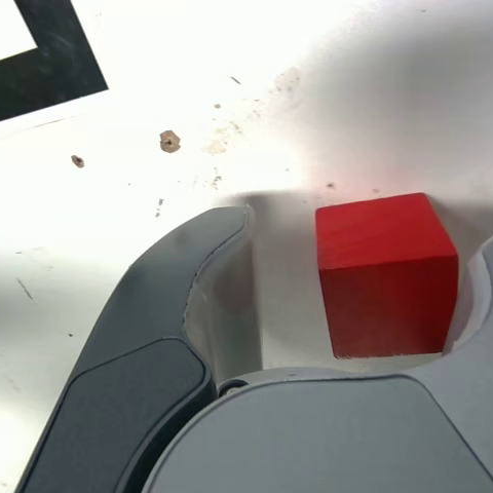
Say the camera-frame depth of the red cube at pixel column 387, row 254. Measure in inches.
I'd say 4.5in.
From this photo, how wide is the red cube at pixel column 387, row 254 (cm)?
Around 3.7cm across.
